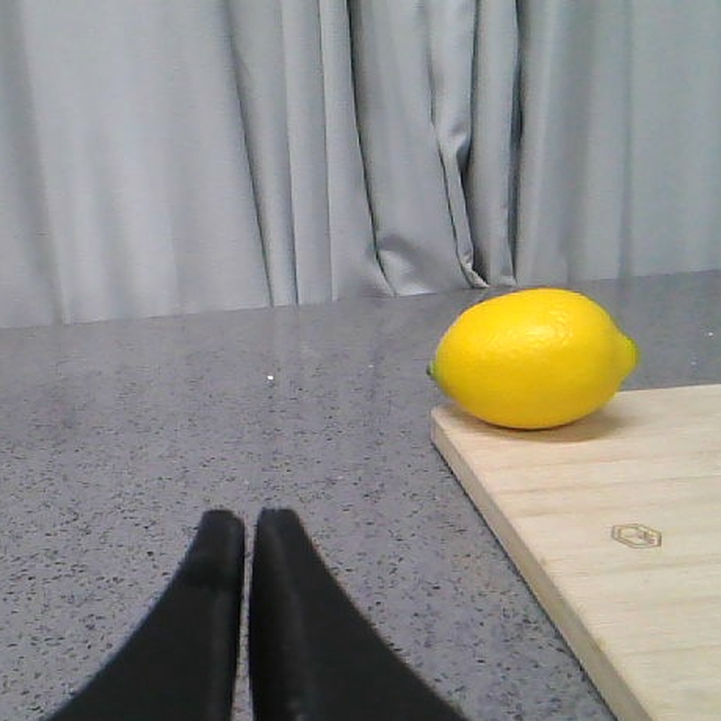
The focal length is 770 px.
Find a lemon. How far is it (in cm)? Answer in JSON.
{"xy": [533, 359], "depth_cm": 34.6}
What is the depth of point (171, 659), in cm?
7.4
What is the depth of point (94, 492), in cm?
38.7
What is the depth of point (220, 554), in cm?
9.6
